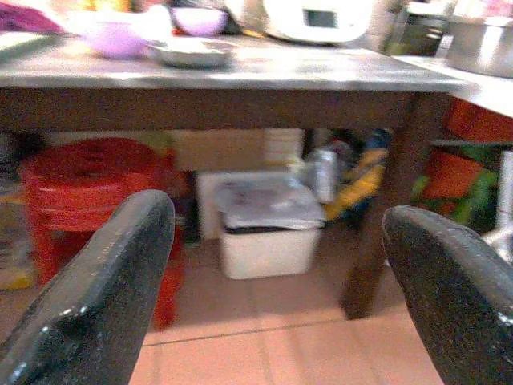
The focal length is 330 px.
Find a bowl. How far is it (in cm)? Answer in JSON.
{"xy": [198, 22], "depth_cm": 87.7}
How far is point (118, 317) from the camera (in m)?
0.064
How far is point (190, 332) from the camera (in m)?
0.922
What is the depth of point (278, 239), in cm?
100.6
